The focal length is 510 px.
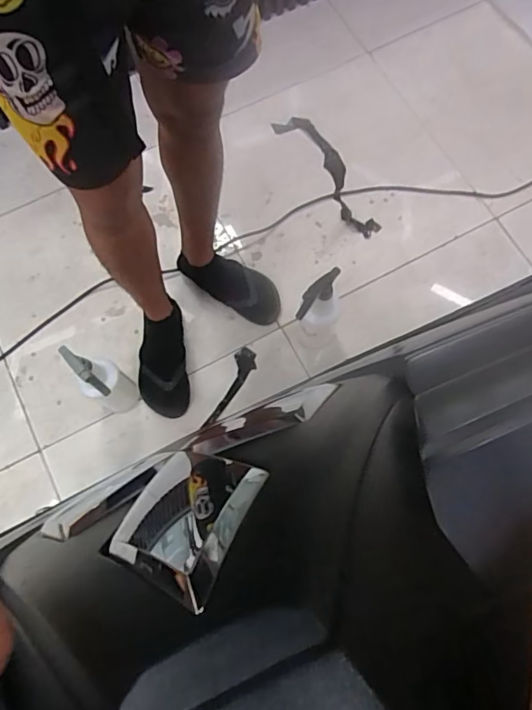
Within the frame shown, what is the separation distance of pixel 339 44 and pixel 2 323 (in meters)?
1.155

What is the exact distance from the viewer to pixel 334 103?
53.68 inches

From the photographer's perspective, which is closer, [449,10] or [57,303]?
[57,303]

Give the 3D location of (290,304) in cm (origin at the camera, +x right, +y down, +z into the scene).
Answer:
(5.8, -11.8, 118.5)

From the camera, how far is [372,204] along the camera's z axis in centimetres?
126.2

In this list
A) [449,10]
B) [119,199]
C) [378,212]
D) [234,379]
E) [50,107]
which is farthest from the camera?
[449,10]

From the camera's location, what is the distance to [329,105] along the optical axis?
4.460 ft

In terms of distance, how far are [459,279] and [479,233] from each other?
0.133 m

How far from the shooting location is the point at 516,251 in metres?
1.215

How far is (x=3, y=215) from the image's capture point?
1283 millimetres

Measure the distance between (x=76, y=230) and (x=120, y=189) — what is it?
628 mm

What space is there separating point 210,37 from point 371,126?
817 millimetres

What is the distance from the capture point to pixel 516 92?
1364mm

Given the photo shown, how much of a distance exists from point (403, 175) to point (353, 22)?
1.657 ft

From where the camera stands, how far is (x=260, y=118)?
1.331 metres

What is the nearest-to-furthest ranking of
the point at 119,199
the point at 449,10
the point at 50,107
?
1. the point at 50,107
2. the point at 119,199
3. the point at 449,10

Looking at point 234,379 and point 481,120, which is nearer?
point 234,379

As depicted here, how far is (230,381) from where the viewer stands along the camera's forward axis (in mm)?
1137

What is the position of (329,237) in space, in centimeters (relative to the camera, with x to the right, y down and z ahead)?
(15.4, -28.6, 124.1)

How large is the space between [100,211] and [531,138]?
45.64 inches

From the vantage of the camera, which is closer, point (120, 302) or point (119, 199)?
point (119, 199)

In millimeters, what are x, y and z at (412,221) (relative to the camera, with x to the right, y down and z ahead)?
(360, -326, 1250)

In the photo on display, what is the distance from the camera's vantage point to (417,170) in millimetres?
1294
